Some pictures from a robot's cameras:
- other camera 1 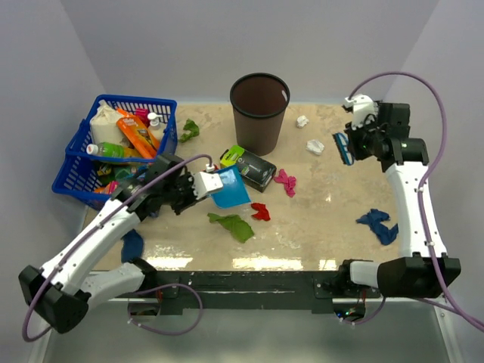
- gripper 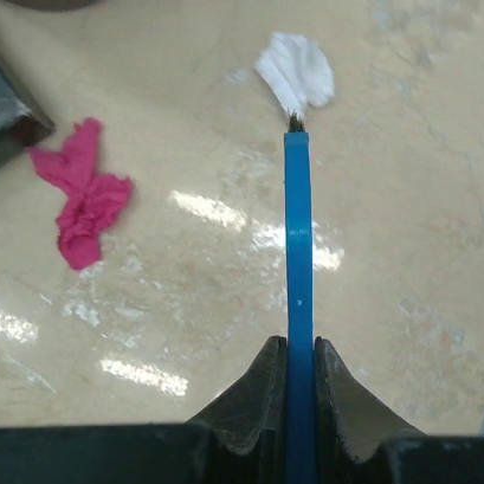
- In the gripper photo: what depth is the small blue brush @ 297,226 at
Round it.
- around 12 cm
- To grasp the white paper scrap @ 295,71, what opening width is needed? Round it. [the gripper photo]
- around 5 cm
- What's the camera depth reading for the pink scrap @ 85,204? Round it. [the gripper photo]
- around 36 cm
